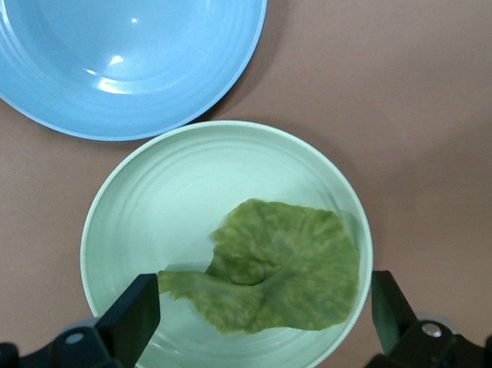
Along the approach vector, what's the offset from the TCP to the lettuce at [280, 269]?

9.7 cm forward.

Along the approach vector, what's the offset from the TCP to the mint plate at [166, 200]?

9.9 cm forward.

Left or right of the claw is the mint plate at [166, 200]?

Left, as far as I can tell.

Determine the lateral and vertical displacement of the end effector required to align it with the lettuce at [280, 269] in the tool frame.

You'd move 0.4 cm right and 4.3 cm down.

